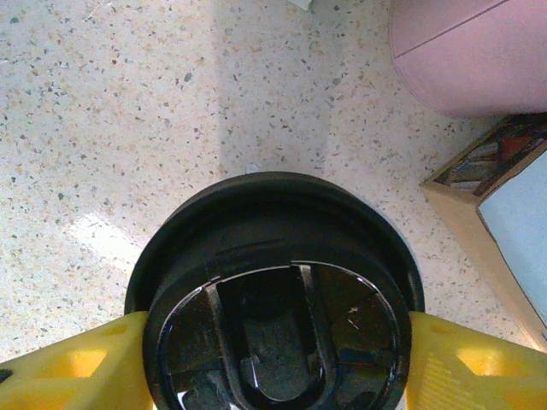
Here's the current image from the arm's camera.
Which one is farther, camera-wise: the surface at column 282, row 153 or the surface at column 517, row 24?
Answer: the surface at column 282, row 153
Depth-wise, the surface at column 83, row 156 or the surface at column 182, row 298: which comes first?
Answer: the surface at column 182, row 298
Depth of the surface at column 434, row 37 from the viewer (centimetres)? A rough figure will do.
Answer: 15 cm
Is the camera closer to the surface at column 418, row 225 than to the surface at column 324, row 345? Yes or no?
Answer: no
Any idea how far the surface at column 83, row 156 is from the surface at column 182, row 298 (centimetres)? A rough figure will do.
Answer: 16 cm
